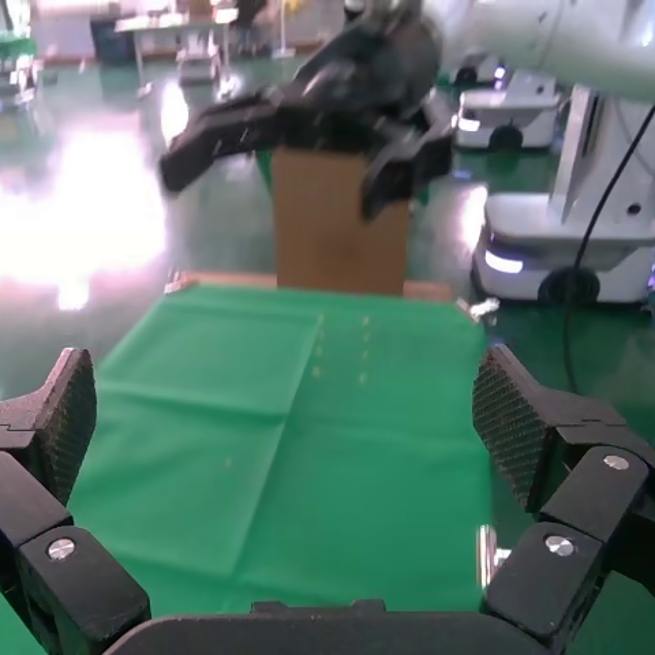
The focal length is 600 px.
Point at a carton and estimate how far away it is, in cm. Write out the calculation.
Location: (335, 220)
Endpoints: (274, 217), (409, 227)
Apparent size = sqrt((409 - 274)^2 + (227 - 217)^2) = 135 px
Real size: about 39.3 cm
Depth = focal length * real size / apparent size = 600 * 39.3 / 135 = 174.7 cm
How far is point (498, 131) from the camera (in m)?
3.835
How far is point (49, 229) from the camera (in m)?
3.038
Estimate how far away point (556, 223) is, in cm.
221.1
